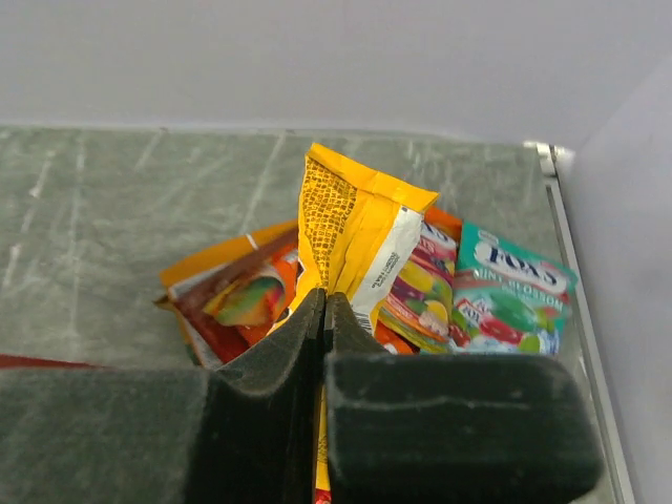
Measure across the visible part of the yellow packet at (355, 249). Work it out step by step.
Actual size ≈ 4.2 cm
Endpoints: (299, 226), (401, 268)
Size in the image = sqrt((401 - 299)^2 + (268 - 226)^2) = 110 px
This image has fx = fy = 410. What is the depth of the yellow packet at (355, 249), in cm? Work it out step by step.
Depth = focal length * actual size / size in the image = 410 * 4.2 / 110 = 15.7 cm
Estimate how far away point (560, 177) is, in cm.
53.2
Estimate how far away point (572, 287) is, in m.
0.436
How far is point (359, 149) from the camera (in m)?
0.511
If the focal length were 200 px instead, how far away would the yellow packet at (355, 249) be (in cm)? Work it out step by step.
Depth = focal length * actual size / size in the image = 200 * 4.2 / 110 = 7.6 cm
